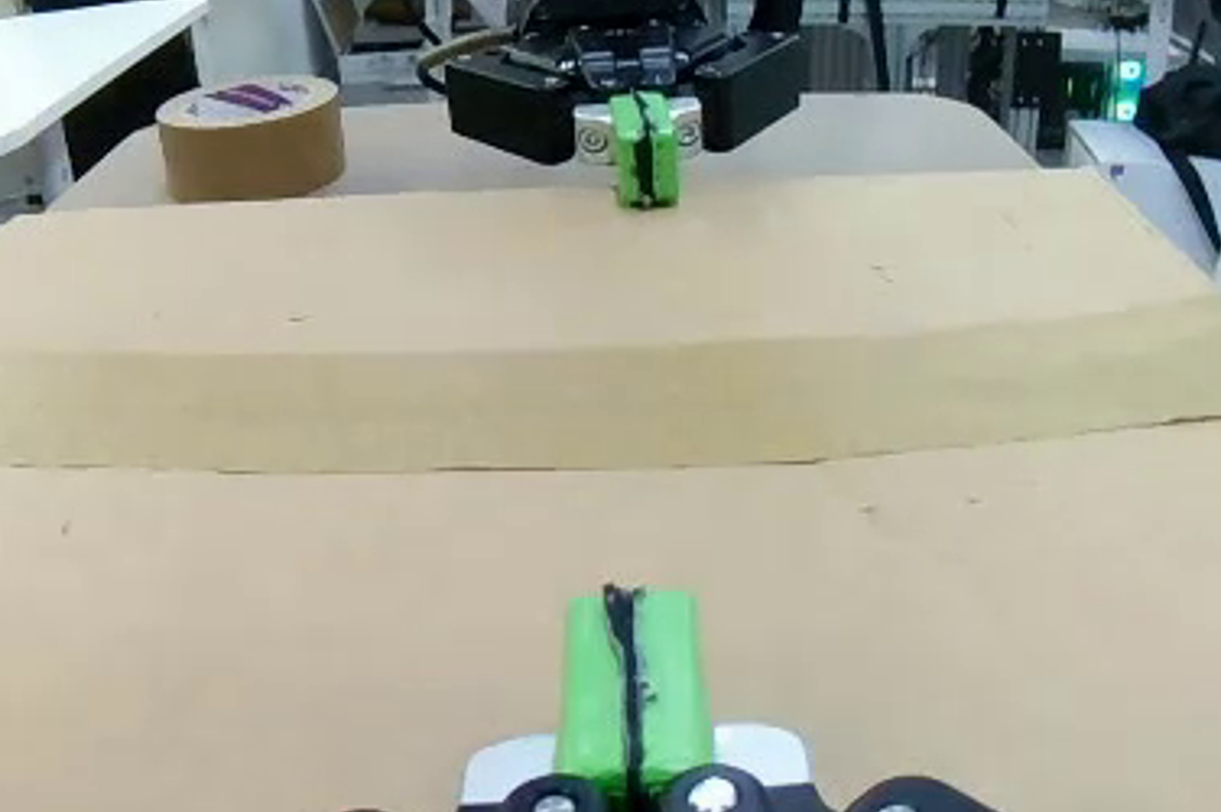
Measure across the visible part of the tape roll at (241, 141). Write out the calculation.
True span ≈ 10.6 cm
Edge pixels: (163, 150), (341, 130)
Apparent span = √((341 - 163)² + (150 - 130)²) = 179 px
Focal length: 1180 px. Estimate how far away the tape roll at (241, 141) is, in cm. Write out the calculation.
Depth = focal length · true span / apparent span = 1180 · 10.6 / 179 = 69.9 cm
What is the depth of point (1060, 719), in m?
0.154
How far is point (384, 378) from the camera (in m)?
0.254
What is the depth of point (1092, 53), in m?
2.272
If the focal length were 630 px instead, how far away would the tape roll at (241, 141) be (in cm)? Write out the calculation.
Depth = focal length · true span / apparent span = 630 · 10.6 / 179 = 37.3 cm
